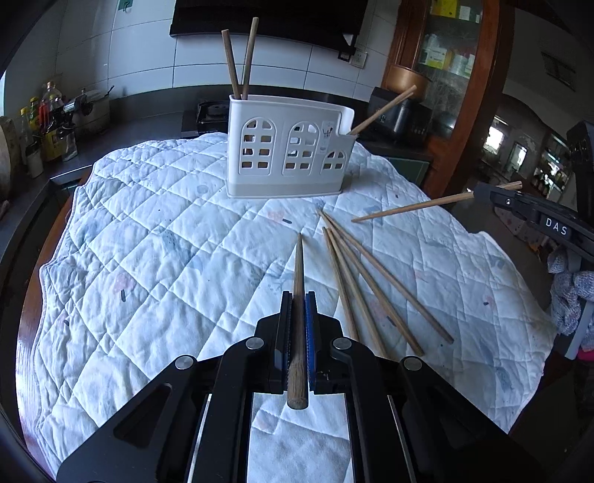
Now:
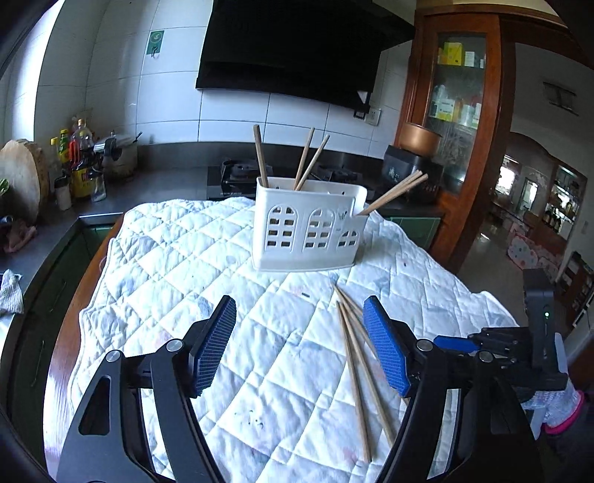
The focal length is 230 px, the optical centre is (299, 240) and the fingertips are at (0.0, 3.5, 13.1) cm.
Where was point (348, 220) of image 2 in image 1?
[334, 139]
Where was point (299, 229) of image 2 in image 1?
[278, 147]
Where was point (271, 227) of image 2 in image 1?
[245, 145]
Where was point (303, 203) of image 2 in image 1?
[282, 115]
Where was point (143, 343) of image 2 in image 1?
[102, 290]
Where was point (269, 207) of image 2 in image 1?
[242, 122]
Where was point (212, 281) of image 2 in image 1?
[180, 212]
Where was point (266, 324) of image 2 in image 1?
[241, 254]
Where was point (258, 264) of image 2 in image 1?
[232, 190]
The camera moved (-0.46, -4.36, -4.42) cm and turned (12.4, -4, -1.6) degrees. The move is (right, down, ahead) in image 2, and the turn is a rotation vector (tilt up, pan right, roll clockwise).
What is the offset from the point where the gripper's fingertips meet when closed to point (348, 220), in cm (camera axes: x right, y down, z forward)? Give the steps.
In image 1: (334, 139)
Lens distortion: too large to triangulate
Depth ≈ 37.4 cm
Right of the camera = (x − centre x) × depth / focal length = (348 − 299) × 37.4 / 230 = 8.0 cm
Down from the camera = (y − centre y) × depth / focal length = (220 − 240) × 37.4 / 230 = -3.3 cm
Offset = (right, down, depth) − fingertips = (8.0, -3.3, 37.4) − (0.0, 3.5, 13.1) = (8.0, -6.8, 24.3) cm
Would the fingertips close on that exact spot? no
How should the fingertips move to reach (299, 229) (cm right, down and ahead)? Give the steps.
In image 1: (278, 147)
Lens distortion: too large to triangulate
Depth ≈ 35.5 cm
Right of the camera = (x − centre x) × depth / focal length = (299 − 299) × 35.5 / 230 = 0.0 cm
Down from the camera = (y − centre y) × depth / focal length = (229 − 240) × 35.5 / 230 = -1.7 cm
Offset = (right, down, depth) − fingertips = (0.0, -1.7, 35.5) − (0.0, 3.5, 13.1) = (0.0, -5.2, 22.4) cm
Would the fingertips close on that exact spot? no
